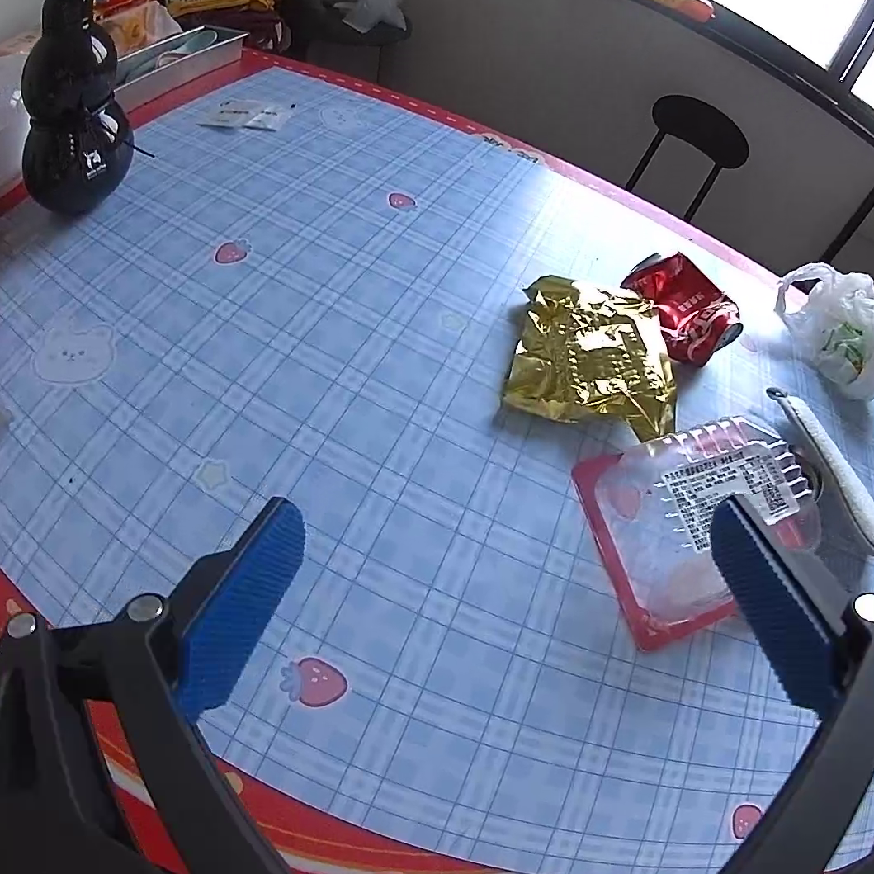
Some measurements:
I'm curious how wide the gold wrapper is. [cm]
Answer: 11.1
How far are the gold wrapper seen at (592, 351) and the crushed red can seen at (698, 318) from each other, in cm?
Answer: 11.1
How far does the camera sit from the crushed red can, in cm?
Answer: 38.8
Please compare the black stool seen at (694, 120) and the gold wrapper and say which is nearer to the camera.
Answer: gold wrapper
